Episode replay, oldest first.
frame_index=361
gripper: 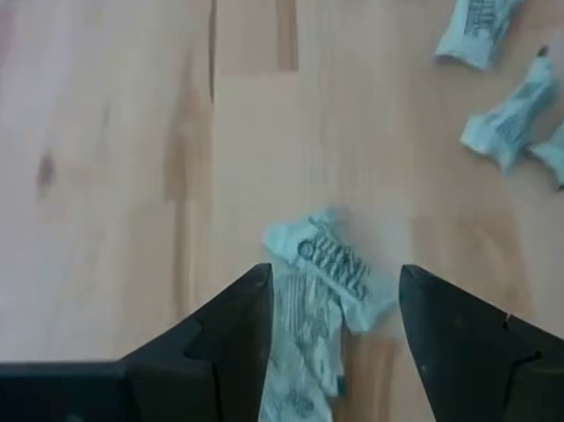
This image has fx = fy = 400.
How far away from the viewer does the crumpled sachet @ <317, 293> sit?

15.6 cm.

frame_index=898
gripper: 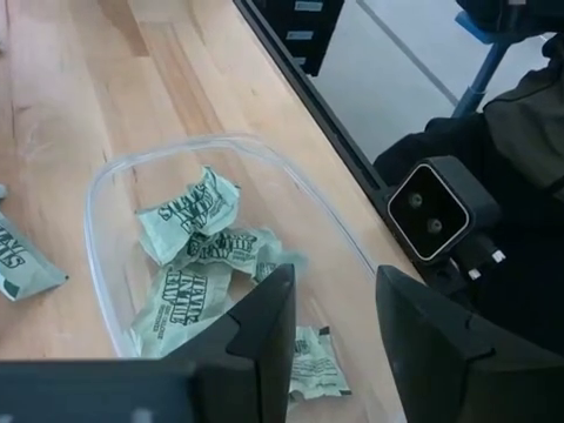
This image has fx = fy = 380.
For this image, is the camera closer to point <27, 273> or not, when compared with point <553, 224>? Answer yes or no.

Yes.

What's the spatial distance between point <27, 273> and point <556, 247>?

63.5 cm.

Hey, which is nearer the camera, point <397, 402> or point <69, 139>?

Point <397, 402>.

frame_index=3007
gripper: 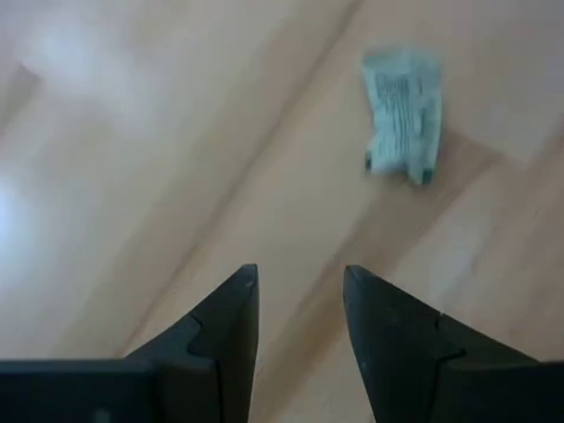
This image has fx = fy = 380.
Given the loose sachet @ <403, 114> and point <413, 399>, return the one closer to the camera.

Point <413, 399>.

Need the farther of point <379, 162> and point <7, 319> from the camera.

Point <7, 319>.

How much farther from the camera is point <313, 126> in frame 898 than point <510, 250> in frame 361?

12.5 cm.

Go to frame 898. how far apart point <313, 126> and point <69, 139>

15.8 cm.

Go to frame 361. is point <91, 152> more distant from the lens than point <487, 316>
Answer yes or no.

Yes.

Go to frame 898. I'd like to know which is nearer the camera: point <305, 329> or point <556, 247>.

Point <305, 329>.

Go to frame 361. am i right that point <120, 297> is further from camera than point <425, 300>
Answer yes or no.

Yes.

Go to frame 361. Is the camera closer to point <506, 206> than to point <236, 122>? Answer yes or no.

Yes.

